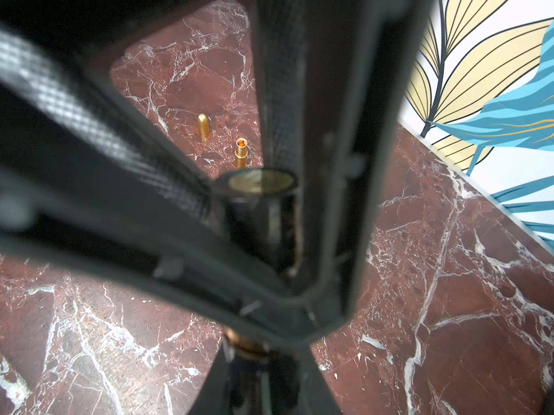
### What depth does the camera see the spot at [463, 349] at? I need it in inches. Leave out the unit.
14.0

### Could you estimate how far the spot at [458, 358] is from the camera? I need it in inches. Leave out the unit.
13.7

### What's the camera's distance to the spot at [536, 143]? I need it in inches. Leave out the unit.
15.8

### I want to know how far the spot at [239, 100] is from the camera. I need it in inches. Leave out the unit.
17.3

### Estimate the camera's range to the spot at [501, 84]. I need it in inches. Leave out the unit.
15.2

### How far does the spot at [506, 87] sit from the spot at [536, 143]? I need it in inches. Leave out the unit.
3.9

